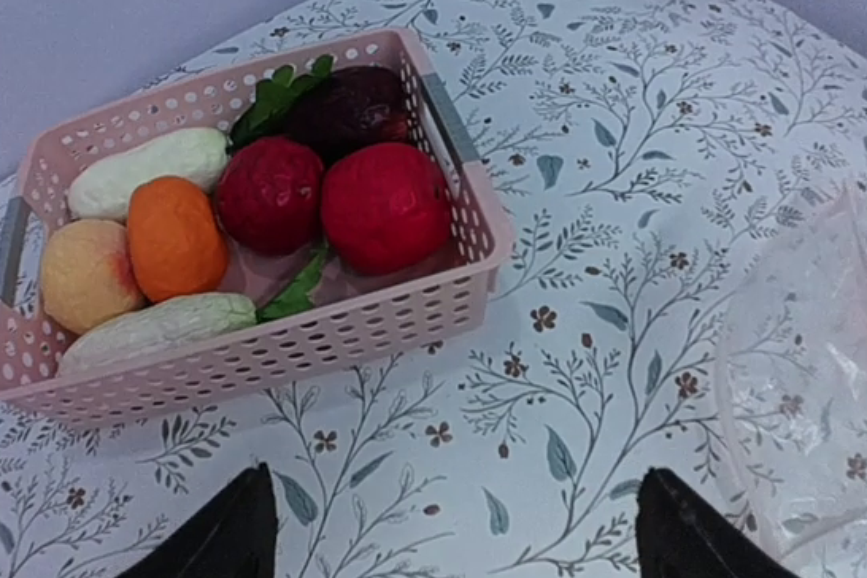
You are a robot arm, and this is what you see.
Input: Which way would a fan aimed from the big red round toy fruit @ (x=386, y=216) at the yellow-orange fruit @ (x=86, y=278) push the air, right or left as seen by the camera?
Output: left
Input: If the robot kept only the left half of the image, would the yellow-orange fruit @ (x=86, y=278) still be visible?
Output: yes
Input: If I tell the robot to shift its gripper rightward in the camera frame, will that help it reach the orange @ (x=175, y=238)?
Output: no
Input: If the big red round toy fruit @ (x=386, y=216) drifted to the right in the image and the orange @ (x=175, y=238) didn't move, would the two get closer horizontally?
Output: no
